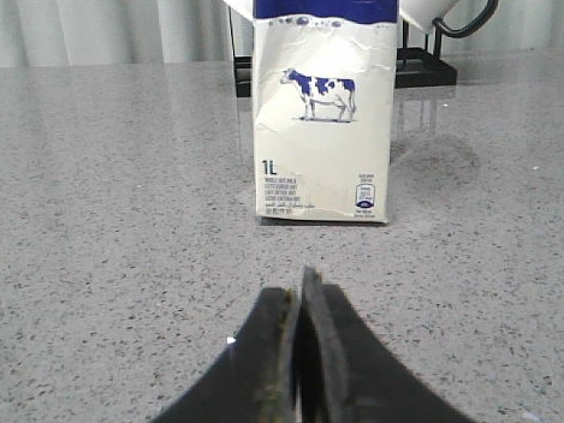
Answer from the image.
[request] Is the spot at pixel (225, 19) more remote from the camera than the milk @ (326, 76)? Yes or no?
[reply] yes
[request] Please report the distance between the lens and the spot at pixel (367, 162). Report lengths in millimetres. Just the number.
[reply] 310
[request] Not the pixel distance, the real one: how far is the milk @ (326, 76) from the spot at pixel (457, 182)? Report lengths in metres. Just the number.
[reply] 0.135
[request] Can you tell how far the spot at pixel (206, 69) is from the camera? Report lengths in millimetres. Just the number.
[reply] 706
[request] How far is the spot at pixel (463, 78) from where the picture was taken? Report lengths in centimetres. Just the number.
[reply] 62.5
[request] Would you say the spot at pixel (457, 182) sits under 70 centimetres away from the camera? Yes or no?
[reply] yes
